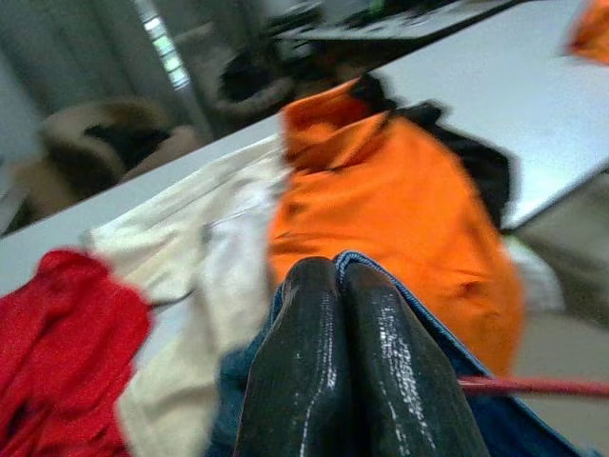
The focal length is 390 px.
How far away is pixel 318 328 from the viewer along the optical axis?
0.214 feet

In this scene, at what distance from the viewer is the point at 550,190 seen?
45.2 cm

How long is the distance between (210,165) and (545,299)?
52.6 cm

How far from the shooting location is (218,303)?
373mm

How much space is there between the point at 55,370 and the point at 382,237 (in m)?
0.345

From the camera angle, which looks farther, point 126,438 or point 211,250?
point 211,250

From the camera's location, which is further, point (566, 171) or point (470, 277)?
point (566, 171)

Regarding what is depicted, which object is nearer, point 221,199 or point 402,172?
point 402,172

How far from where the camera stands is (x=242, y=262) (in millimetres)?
419

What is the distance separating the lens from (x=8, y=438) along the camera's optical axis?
356 millimetres

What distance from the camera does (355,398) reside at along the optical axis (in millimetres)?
60

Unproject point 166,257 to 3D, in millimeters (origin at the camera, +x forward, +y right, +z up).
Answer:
(543, -199, -43)

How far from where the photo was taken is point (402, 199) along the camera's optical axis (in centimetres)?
36.4

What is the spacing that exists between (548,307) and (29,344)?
579 millimetres

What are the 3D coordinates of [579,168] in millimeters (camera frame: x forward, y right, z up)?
(465, 328, 70)

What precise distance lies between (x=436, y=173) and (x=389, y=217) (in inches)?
3.06

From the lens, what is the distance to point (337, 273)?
0.089 m
